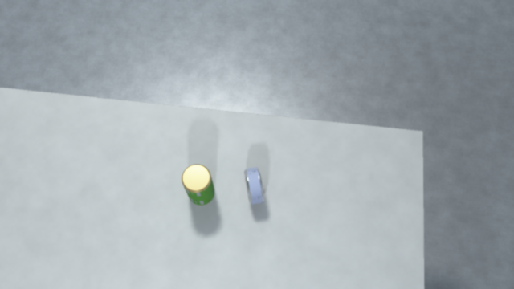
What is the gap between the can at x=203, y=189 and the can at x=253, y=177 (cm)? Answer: 7.6
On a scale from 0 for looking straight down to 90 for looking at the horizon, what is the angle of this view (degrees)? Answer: 21
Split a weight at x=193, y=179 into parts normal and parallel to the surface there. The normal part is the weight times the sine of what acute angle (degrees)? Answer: 90
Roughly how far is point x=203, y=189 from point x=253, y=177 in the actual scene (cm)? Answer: 12.1
